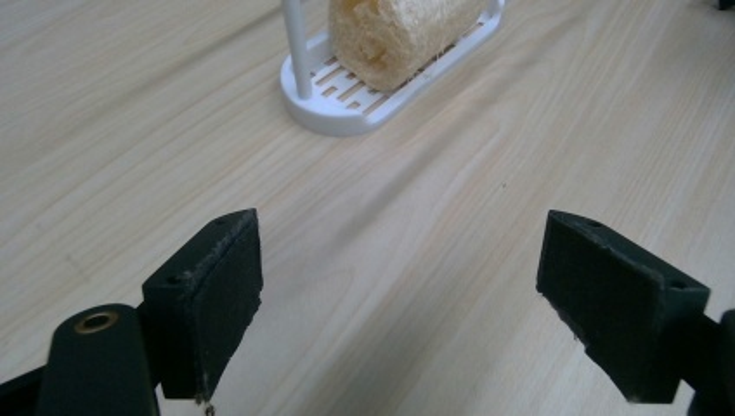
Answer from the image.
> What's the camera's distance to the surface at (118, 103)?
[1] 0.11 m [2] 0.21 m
[2]
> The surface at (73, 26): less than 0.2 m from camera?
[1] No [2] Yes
[1]
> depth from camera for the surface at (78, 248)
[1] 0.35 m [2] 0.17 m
[2]
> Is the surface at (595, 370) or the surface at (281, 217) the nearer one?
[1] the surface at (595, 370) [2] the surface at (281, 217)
[1]
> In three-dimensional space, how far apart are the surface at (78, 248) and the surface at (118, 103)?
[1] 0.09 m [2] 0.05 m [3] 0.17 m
[1]
